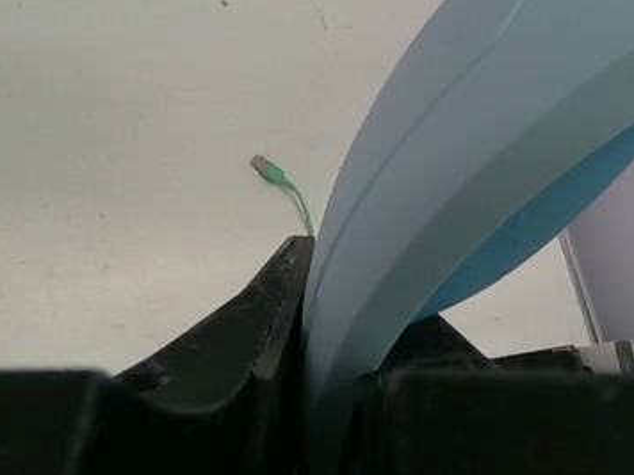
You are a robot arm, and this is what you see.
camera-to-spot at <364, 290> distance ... 3.0 in
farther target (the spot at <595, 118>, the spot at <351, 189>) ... the spot at <351, 189>
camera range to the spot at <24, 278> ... 19.6 in
